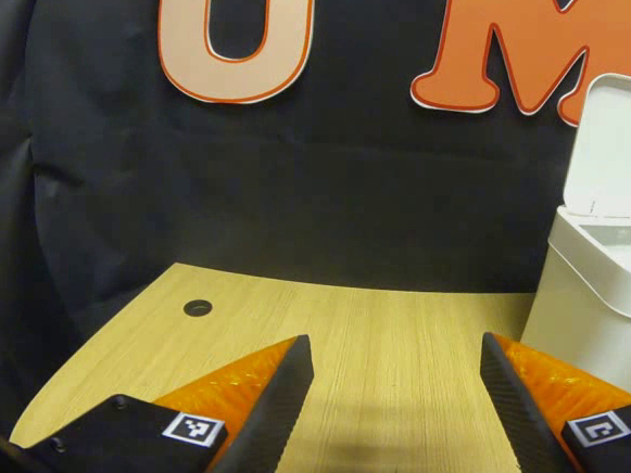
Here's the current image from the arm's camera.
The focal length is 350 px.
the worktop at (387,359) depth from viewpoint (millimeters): 461
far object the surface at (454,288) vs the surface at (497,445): surface at (454,288)
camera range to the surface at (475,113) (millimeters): 380
